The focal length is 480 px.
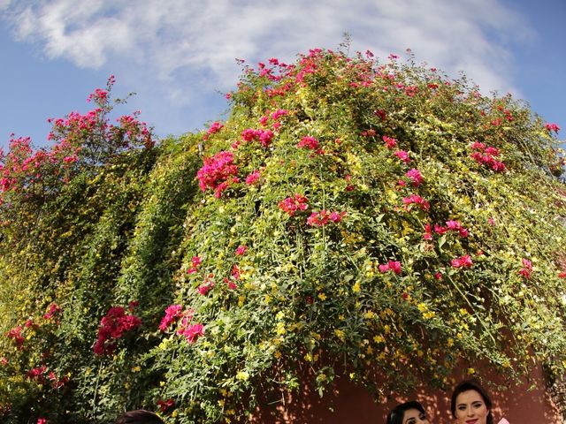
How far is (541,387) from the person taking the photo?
446cm

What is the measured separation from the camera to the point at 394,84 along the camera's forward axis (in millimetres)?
5246

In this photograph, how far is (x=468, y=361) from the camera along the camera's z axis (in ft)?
11.5

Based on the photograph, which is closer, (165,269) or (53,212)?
(165,269)

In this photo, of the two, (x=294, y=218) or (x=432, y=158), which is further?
(x=432, y=158)

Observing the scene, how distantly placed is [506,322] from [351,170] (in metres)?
1.82

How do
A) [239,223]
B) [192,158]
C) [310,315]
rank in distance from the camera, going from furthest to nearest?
[192,158]
[239,223]
[310,315]

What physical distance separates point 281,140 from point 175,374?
6.76 ft

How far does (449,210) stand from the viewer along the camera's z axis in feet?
13.3

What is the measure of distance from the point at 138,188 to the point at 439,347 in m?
3.67

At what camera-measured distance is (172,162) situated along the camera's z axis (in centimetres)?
559

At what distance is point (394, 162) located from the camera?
13.4 ft

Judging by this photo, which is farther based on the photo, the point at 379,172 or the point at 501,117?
the point at 501,117

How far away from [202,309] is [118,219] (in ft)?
7.10

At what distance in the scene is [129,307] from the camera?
166 inches

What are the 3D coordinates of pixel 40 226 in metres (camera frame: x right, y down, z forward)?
(-2.78, 0.17, 5.51)

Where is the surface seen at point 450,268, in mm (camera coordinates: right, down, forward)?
(1238, 421, 3561)

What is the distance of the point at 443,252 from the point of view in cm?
363

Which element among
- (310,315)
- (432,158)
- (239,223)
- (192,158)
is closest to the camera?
(310,315)

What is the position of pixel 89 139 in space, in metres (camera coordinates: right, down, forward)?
(-2.51, -0.95, 6.26)

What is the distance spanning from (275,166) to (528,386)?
3.00 metres

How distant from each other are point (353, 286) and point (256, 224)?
0.89 meters

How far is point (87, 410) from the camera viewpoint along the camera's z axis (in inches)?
156
